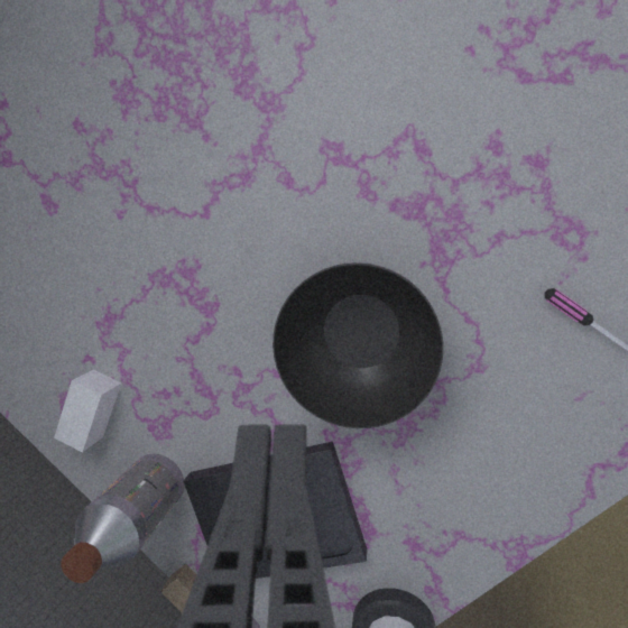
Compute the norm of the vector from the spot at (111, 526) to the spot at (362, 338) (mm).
about 287 mm
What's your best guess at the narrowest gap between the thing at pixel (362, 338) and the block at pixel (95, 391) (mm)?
about 202 mm
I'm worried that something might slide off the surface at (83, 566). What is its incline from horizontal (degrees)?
about 0 deg
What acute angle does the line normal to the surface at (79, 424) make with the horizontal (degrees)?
about 90 deg
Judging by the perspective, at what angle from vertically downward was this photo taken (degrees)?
about 15 deg
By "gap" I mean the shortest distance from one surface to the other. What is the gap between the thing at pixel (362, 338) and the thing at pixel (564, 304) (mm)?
about 105 mm
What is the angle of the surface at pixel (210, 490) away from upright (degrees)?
about 90 deg
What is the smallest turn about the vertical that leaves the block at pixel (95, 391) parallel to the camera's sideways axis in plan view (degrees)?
about 67 deg
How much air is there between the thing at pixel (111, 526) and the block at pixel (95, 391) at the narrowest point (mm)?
about 46 mm
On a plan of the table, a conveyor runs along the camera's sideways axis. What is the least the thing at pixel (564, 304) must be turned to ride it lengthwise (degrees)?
about 34 deg
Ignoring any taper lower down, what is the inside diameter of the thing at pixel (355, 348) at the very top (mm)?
about 141 mm
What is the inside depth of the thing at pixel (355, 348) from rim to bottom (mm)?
about 63 mm
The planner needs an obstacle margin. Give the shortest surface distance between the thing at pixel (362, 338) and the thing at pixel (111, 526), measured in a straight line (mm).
about 188 mm
